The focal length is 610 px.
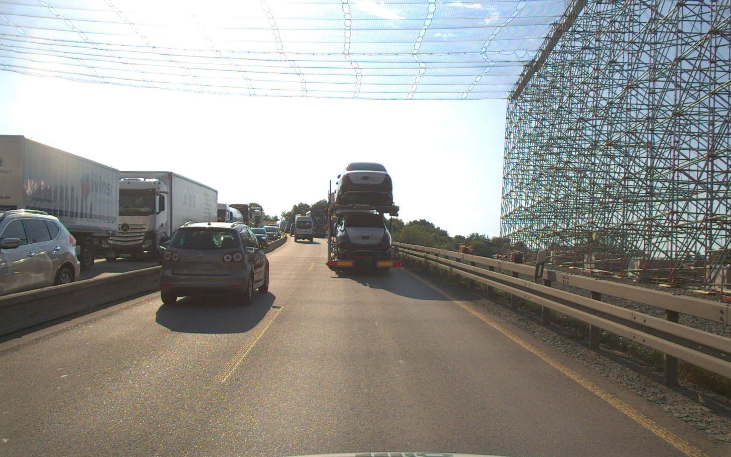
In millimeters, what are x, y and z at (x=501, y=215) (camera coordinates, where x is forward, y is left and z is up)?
(63916, -13533, 905)

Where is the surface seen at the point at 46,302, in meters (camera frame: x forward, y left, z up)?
(9.62, 5.09, -1.15)

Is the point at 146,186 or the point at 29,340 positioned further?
the point at 146,186

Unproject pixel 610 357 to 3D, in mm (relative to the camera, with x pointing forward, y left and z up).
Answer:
(7620, -2966, -1564)

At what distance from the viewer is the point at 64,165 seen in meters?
18.8

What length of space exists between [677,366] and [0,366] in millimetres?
7157

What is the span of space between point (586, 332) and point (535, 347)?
1582 millimetres

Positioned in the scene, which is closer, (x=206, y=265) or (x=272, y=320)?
(x=272, y=320)

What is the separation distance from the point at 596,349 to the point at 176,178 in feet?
85.7

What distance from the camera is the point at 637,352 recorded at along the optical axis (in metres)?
8.37

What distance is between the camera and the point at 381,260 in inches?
802

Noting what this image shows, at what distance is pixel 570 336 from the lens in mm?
8935

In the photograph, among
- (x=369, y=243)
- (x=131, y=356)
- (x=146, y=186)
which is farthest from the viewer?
(x=146, y=186)

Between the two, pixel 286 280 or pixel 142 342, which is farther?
pixel 286 280

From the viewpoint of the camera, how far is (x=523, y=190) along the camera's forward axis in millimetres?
56312

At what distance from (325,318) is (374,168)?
10258 millimetres

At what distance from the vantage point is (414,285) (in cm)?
1720

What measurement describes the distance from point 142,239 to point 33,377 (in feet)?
71.8

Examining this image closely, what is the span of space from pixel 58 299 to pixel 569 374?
26.2ft

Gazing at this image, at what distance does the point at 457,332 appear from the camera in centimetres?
926

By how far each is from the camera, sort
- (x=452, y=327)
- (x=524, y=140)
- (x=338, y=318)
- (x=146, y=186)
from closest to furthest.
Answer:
(x=452, y=327) → (x=338, y=318) → (x=146, y=186) → (x=524, y=140)

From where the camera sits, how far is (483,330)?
367 inches

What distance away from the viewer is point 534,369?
22.2 feet
